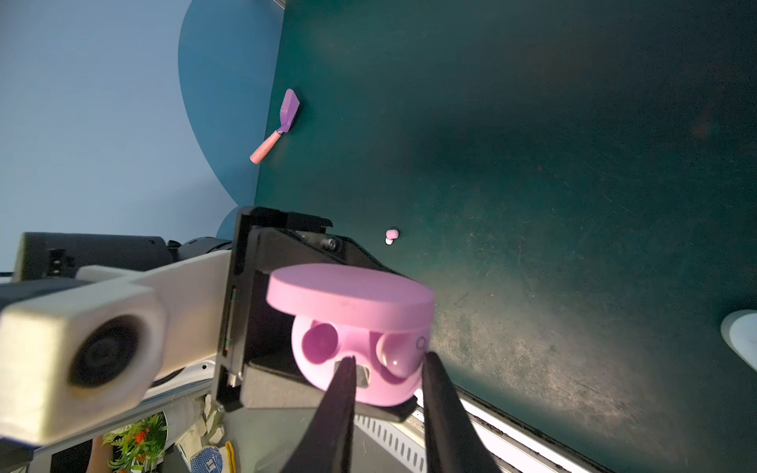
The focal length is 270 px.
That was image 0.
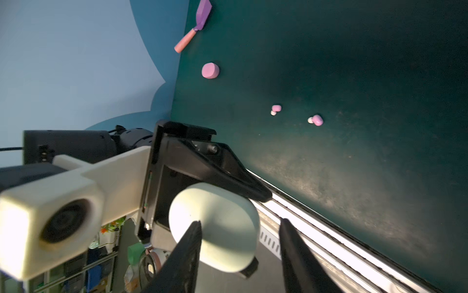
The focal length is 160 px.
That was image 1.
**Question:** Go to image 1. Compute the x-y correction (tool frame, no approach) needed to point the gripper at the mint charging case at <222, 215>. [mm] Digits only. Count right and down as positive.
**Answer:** [-6, -5]

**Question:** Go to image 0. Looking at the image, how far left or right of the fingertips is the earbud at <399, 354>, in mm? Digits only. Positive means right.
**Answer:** +8

